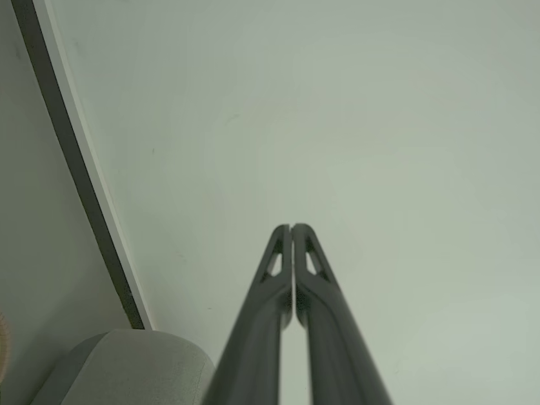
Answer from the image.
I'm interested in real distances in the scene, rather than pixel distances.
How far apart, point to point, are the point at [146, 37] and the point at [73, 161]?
About 327 millimetres
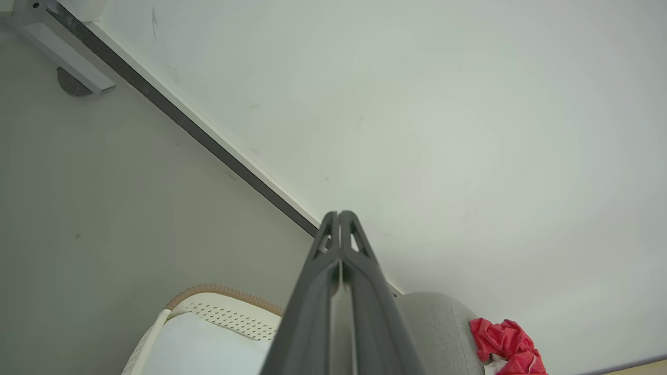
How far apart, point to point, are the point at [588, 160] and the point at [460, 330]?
About 541 millimetres
